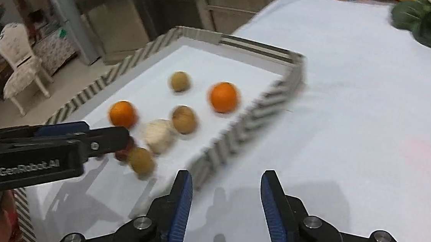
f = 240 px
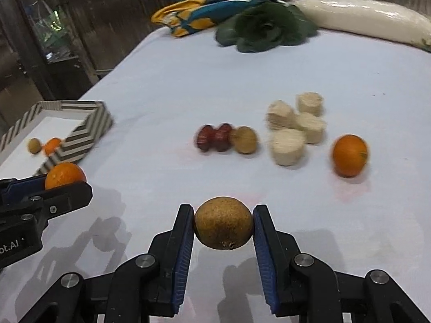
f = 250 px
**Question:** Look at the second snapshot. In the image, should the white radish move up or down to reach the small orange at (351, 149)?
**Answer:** down

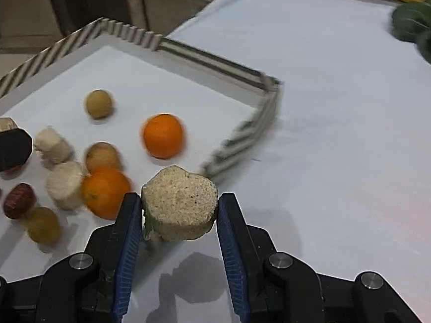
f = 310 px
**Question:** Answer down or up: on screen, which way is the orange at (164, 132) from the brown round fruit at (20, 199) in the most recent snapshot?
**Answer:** up

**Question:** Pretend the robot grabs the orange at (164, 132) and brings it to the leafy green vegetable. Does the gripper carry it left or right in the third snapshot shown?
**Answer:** right

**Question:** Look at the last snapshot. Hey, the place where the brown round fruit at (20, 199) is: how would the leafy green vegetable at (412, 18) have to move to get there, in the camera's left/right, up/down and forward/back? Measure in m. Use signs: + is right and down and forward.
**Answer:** [-0.415, 0.190, -0.092]

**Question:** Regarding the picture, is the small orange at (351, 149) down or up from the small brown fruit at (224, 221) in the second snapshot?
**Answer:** up

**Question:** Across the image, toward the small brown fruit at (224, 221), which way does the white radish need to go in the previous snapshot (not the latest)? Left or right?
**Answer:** left

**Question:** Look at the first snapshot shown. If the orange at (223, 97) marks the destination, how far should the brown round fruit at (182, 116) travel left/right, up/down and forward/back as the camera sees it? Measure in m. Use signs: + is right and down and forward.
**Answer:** [0.039, -0.019, 0.010]

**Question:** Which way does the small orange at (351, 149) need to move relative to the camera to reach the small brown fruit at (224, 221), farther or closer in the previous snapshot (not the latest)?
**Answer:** closer

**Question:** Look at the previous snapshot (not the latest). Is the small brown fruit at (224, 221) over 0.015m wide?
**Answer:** Yes.

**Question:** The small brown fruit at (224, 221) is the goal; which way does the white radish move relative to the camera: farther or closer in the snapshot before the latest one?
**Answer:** closer

